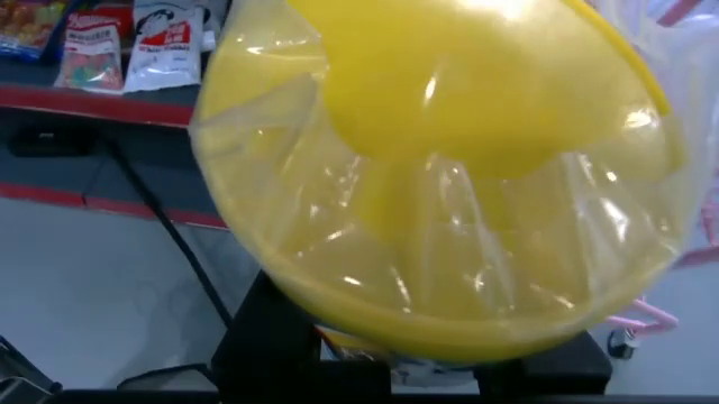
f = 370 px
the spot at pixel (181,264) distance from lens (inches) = 41.8
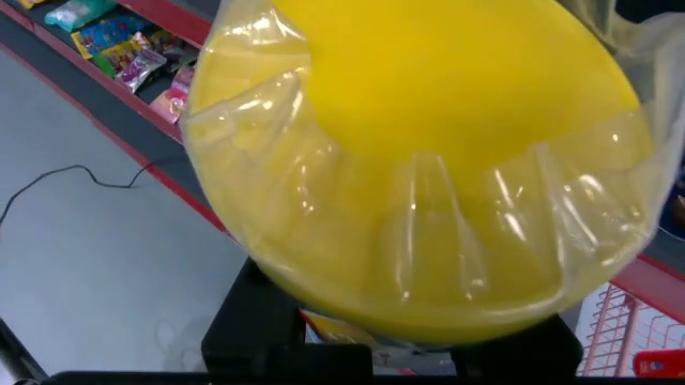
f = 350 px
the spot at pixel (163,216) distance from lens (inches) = 53.6
